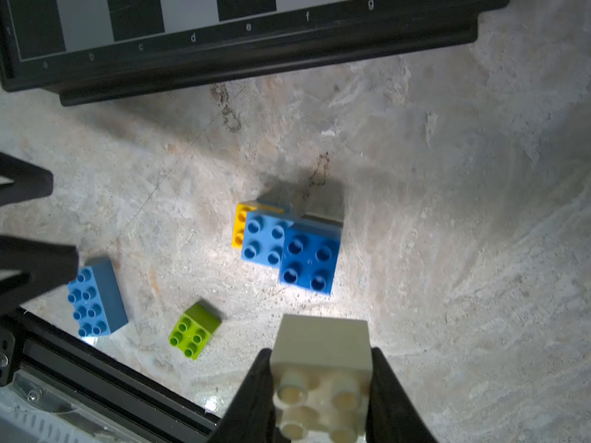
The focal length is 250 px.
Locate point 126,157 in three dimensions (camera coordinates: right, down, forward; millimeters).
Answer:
(-151, -55, 238)

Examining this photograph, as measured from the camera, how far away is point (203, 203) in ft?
0.77

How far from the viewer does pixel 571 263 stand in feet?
0.62

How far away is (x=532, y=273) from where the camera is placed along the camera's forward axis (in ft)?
0.64

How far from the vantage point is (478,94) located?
181 millimetres

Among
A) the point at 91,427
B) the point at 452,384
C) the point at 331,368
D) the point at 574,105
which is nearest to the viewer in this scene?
the point at 331,368

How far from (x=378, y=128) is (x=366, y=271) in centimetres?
11.4

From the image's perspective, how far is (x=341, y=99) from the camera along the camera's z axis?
0.20 metres

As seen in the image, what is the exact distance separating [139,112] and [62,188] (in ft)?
0.34

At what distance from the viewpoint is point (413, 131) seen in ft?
0.63

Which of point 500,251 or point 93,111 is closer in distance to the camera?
point 500,251

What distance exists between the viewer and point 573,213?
0.18 meters

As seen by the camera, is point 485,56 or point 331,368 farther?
point 485,56

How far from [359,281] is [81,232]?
0.886 ft

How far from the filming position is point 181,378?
27.0cm

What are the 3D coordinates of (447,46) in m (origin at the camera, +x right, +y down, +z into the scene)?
(0.117, -0.125, 0.180)

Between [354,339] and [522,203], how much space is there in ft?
0.67

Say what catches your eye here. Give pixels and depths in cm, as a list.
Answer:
- lime-green brick [195, 330]: 23.6 cm
- half-built giraffe [289, 246]: 15.3 cm
- white brick [323, 337]: 7.8 cm
- counter [492, 230]: 19.5 cm
- long blue brick [97, 299]: 24.9 cm
